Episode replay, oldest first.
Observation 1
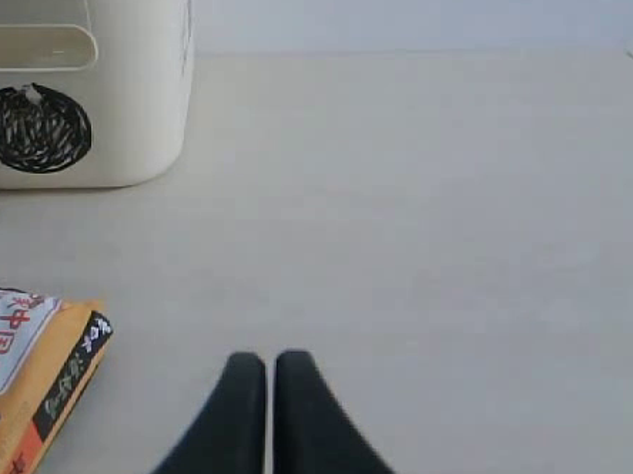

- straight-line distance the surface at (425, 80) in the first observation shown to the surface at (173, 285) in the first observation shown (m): 0.332
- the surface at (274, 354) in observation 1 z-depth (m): 0.359
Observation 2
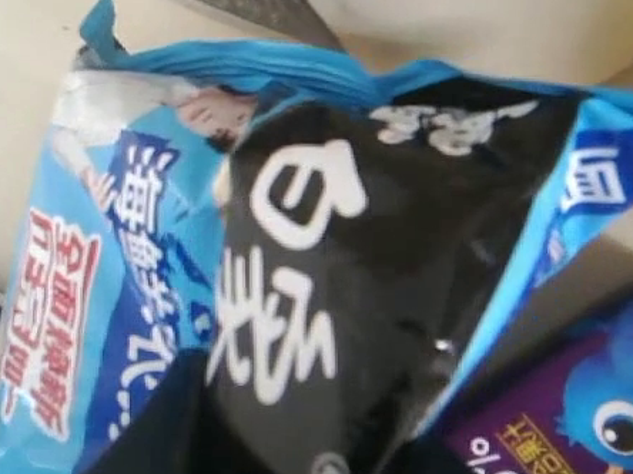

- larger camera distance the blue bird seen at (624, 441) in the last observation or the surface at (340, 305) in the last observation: blue bird seen at (624, 441) in the last observation
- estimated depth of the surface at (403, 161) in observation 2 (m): 0.083
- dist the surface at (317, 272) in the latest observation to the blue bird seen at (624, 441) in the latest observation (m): 0.074
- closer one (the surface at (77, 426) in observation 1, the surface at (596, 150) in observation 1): surface at (77, 426) in observation 1
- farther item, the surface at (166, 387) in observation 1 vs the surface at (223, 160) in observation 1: surface at (223, 160) in observation 1
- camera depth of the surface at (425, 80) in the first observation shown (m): 0.623
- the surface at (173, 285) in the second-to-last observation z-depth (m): 0.397
